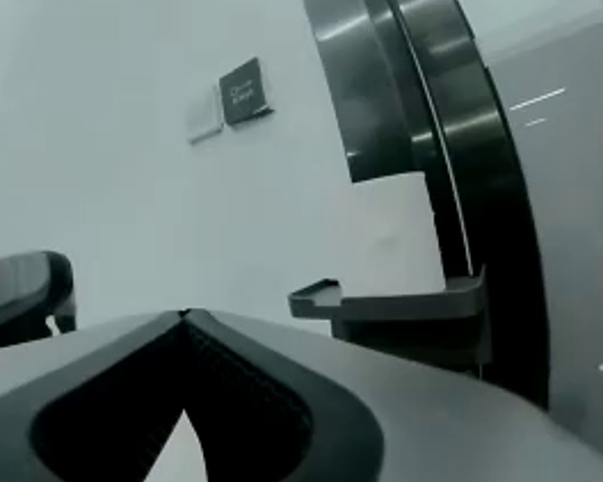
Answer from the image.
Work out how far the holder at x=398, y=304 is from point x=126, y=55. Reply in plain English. The distance is about 82.1 centimetres.
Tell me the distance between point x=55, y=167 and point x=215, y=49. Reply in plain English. Straight line: 78.0 centimetres.
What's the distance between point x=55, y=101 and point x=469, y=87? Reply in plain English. Somewhere around 121.6 centimetres.
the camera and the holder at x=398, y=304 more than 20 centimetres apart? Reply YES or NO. YES.
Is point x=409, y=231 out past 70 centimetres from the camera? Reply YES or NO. NO.
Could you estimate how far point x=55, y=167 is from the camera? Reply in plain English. Estimated at 93.7 centimetres.
